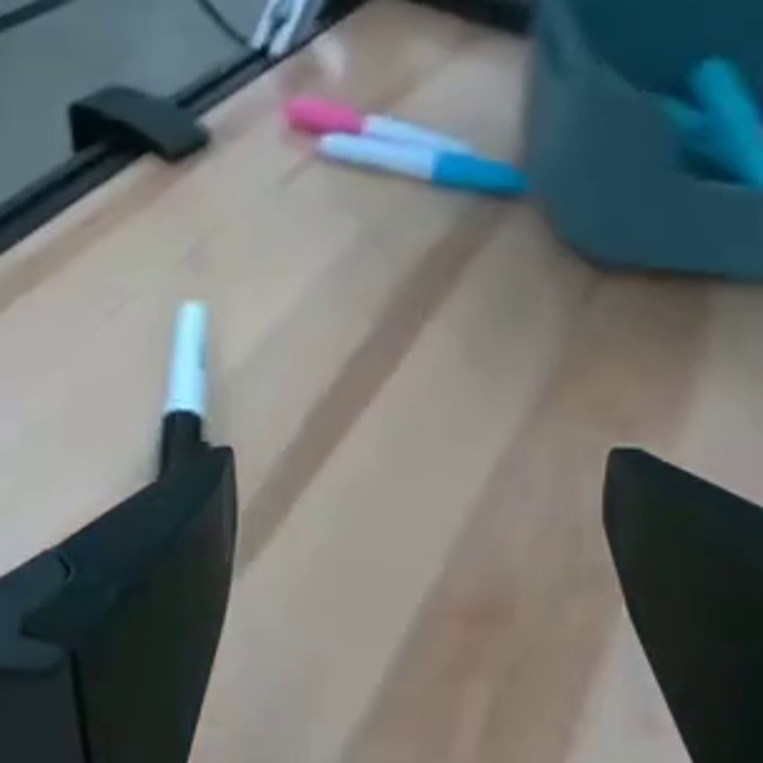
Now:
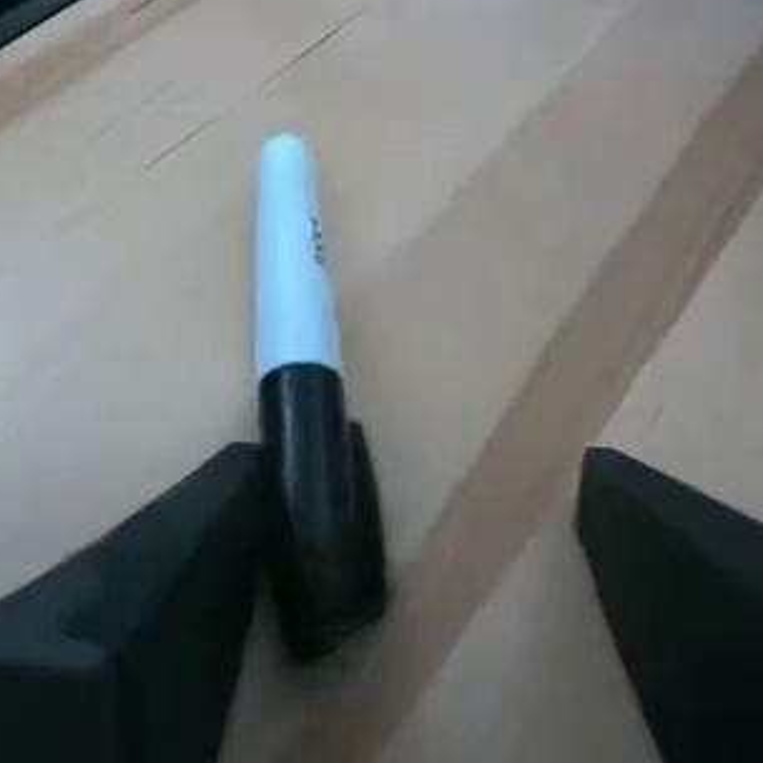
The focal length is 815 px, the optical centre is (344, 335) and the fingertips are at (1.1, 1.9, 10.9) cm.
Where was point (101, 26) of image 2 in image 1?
[73, 232]
